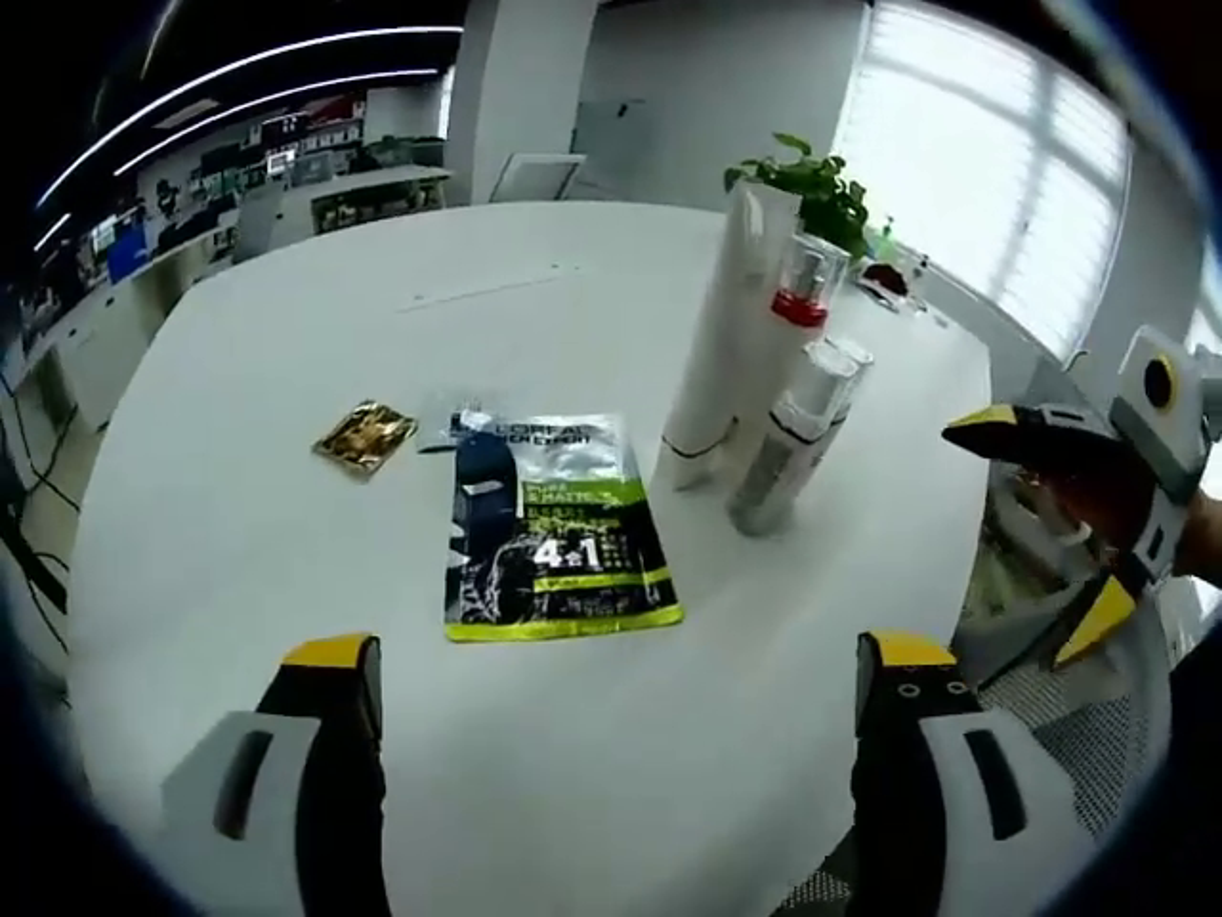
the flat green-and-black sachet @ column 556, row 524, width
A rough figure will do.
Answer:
Approx. 0.12 m.
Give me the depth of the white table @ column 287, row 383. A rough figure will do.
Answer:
Approx. 0.27 m.
